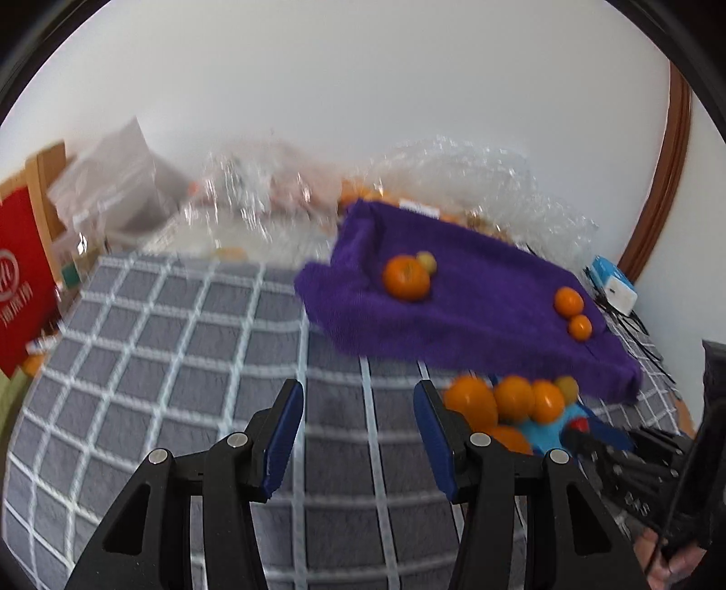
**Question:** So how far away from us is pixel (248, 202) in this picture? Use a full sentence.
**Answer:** Relative to the camera, pixel (248, 202) sits at a depth of 25.7 centimetres.

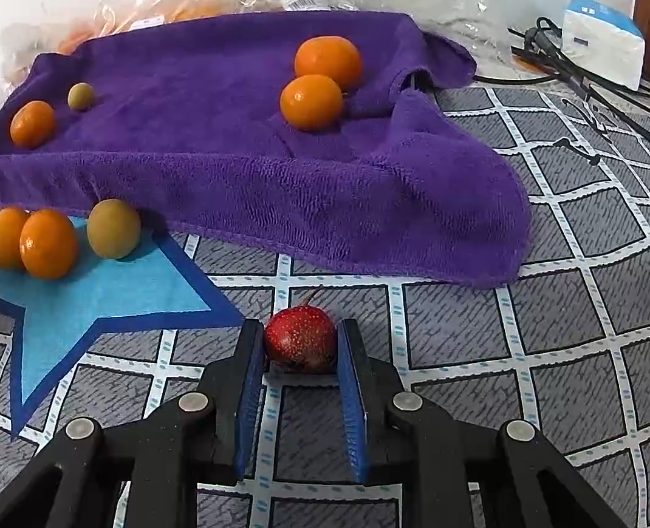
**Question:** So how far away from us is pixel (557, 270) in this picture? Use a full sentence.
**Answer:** Relative to the camera, pixel (557, 270) sits at a depth of 13.4 centimetres.

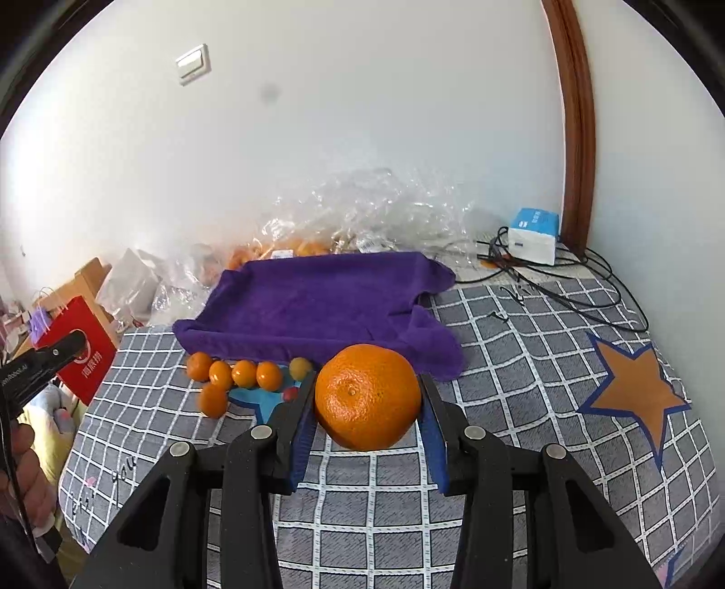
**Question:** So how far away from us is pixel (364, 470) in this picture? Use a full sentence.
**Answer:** Relative to the camera, pixel (364, 470) sits at a depth of 20.9 centimetres.

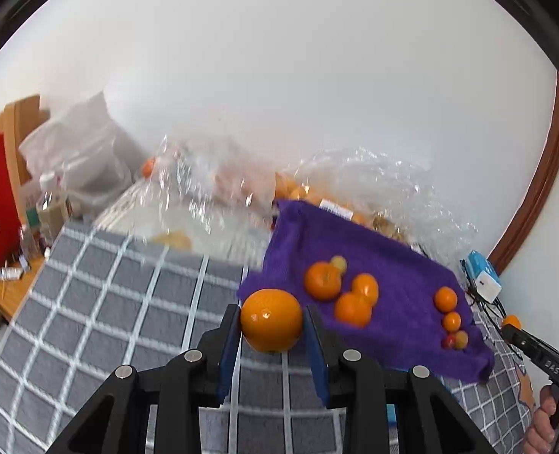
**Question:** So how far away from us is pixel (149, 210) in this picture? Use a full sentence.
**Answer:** Relative to the camera, pixel (149, 210) sits at a depth of 23.0 centimetres.

